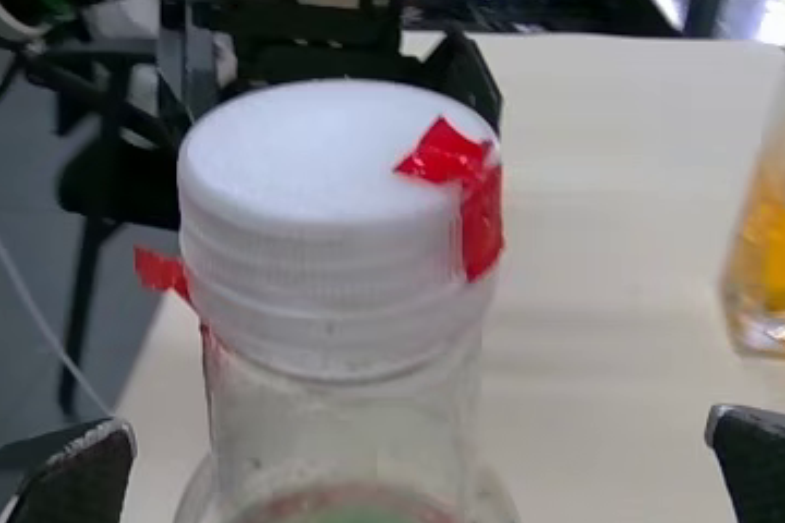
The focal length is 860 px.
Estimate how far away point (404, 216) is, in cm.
8.8
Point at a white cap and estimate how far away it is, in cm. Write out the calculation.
Location: (321, 256)
Endpoints: (182, 229), (459, 229)
Apparent size = 459 - 182 = 277 px
Actual size ≈ 3.1 cm
Distance = focal length × actual size / apparent size = 860 × 3.1 / 277 = 9.6 cm
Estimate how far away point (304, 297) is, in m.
0.09
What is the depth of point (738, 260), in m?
0.38
